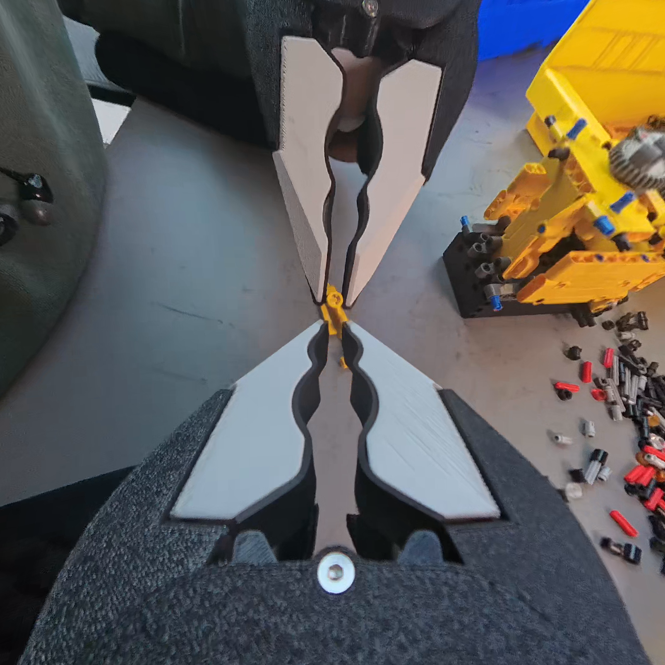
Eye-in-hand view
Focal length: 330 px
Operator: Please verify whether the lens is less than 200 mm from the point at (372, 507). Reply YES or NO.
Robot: YES
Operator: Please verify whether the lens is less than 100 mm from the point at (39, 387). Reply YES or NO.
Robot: NO
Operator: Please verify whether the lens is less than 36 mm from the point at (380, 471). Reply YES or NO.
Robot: NO
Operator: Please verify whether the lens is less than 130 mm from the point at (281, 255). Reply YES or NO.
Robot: NO
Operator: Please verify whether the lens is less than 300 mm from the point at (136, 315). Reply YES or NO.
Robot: YES
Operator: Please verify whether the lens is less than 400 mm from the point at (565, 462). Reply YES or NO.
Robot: YES
